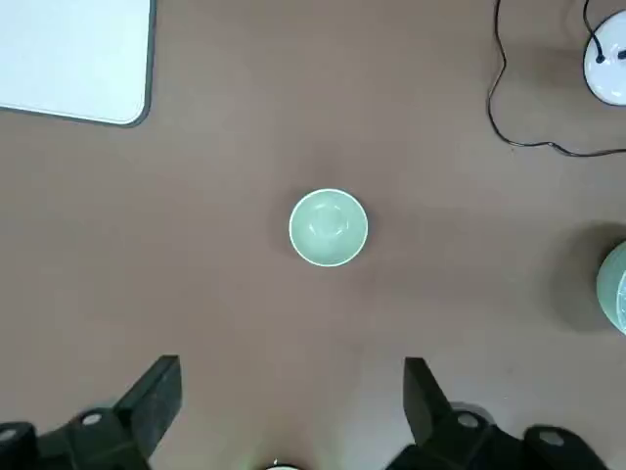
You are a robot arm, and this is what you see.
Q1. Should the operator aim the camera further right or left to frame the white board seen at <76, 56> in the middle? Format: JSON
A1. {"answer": "left"}

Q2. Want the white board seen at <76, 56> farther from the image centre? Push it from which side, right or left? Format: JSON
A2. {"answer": "right"}

